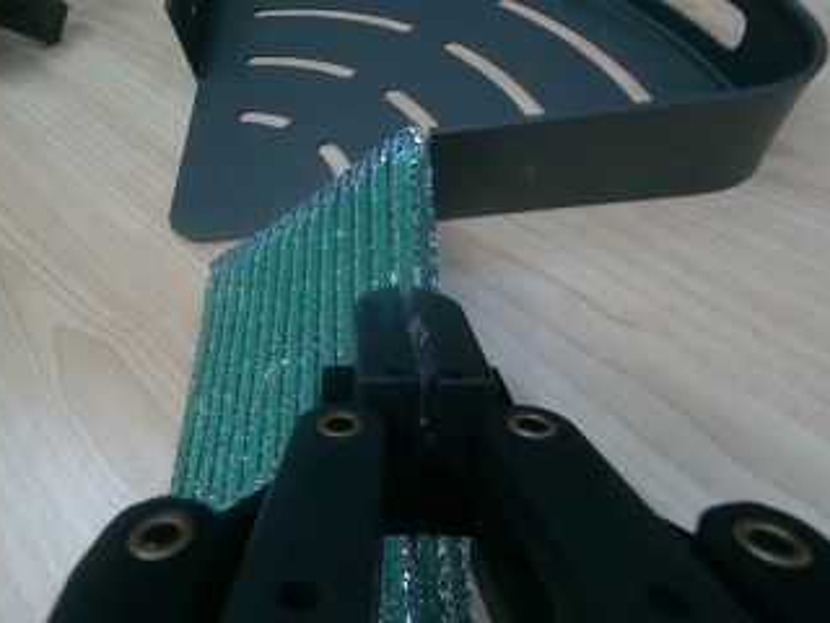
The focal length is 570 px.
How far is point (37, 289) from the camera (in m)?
0.216
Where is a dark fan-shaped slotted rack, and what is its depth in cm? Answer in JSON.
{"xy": [647, 123], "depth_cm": 16.7}
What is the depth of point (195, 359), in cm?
18.0
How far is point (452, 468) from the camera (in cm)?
8.0
